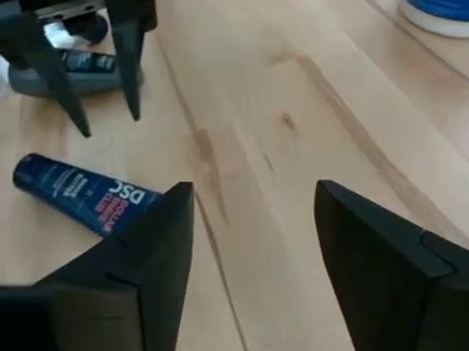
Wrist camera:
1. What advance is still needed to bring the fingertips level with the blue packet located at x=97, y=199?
Around 5.5 inches forward.
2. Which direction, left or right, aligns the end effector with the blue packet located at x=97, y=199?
For the blue packet located at x=97, y=199, it's left.
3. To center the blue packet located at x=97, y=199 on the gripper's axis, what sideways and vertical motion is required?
Move the gripper 3.7 inches left and 3.1 inches down.
